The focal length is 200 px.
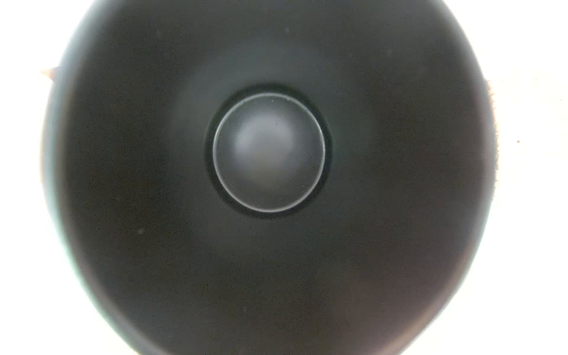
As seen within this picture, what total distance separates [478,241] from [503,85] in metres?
0.18

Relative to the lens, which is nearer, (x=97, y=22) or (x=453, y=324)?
(x=97, y=22)

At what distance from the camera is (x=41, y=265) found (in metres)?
0.15

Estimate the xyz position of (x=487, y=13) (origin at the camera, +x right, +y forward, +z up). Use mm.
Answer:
(177, 167, 123)

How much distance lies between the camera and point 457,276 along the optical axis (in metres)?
0.07

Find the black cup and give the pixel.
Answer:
(268, 154)

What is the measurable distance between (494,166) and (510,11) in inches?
8.03

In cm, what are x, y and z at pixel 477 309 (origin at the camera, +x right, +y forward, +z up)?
(17.8, 17.7, -11.5)

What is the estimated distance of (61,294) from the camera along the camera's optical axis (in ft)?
0.50

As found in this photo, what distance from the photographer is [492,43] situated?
0.552 feet

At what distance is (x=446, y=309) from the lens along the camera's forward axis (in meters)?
0.17

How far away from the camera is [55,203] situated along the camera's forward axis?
5.6 cm

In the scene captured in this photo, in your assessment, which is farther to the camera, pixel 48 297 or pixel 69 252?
pixel 48 297

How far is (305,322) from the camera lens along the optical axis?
76mm

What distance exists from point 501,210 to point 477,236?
171 millimetres

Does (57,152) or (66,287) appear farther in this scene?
(66,287)

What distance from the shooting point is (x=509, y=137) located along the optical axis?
171mm

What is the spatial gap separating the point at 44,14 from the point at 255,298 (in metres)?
0.23
